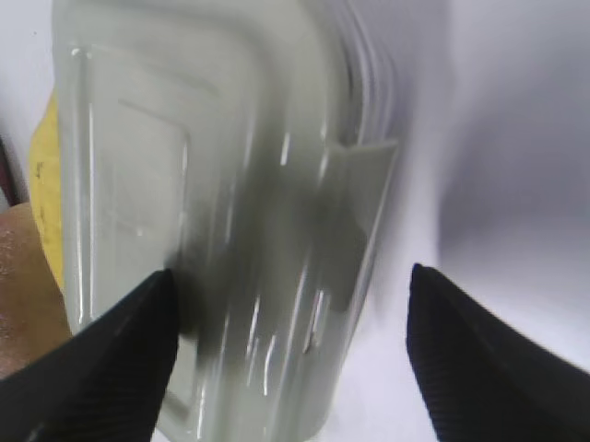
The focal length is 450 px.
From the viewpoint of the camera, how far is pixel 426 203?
5.44 inches

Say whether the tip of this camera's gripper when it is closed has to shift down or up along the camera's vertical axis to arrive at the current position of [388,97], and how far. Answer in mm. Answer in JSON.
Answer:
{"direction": "up", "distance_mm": 58}

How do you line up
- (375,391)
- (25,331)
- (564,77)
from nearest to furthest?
1. (564,77)
2. (375,391)
3. (25,331)

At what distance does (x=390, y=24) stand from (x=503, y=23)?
0.032m

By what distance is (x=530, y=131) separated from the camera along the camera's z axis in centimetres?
11.6

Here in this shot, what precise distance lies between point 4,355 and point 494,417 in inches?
9.76

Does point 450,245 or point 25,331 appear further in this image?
point 25,331

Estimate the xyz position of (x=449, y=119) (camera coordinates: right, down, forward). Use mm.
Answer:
(43, -24, 127)

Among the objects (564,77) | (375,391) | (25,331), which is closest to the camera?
(564,77)

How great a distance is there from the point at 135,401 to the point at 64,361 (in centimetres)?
1.9

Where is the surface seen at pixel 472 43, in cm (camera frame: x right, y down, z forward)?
(4.6, -4.2, 11.9)

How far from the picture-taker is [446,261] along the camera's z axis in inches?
5.44

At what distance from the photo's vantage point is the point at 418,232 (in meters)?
0.142

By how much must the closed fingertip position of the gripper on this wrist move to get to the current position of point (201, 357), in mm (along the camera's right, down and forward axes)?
(-24, 16, 0)

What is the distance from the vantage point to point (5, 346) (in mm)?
234

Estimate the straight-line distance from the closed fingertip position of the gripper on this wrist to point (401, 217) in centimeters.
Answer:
4.7

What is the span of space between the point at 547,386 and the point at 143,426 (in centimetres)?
7.6

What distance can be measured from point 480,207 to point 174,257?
0.086 metres

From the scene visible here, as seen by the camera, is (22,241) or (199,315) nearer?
(199,315)

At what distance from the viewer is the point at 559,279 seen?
0.120 meters

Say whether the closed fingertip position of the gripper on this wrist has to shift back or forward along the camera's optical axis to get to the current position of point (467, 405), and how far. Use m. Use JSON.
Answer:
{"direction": "back", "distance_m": 0.037}

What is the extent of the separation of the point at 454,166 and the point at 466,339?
59 mm

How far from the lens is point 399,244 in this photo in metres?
0.147

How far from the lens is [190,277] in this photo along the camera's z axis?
11.9 centimetres

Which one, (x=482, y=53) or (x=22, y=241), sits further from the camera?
(x=22, y=241)

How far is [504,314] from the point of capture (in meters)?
0.131

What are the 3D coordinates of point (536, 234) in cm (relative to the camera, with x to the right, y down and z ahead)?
(6.3, 0.8, 12.1)
